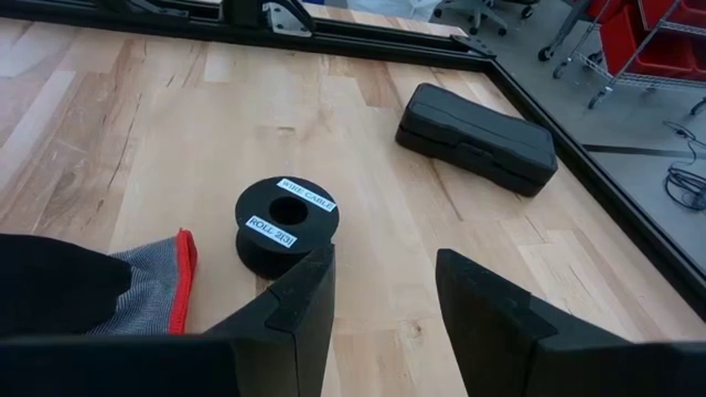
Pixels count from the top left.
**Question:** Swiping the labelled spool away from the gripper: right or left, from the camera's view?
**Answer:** left

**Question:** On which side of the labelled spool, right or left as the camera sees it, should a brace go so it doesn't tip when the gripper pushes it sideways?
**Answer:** left

